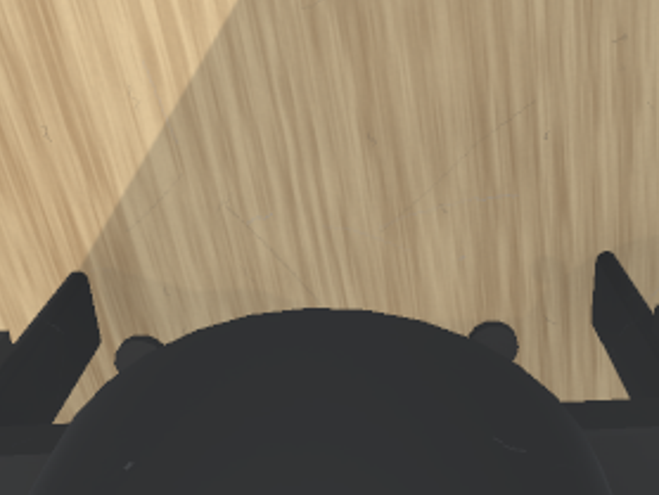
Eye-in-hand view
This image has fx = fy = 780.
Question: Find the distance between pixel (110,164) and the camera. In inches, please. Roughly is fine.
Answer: 5 in

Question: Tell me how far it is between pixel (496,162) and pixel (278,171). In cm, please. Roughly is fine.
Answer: 3 cm

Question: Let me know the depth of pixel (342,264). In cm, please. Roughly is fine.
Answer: 13 cm

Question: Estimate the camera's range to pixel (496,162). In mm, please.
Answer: 124 mm

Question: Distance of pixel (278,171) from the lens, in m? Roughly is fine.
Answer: 0.13 m

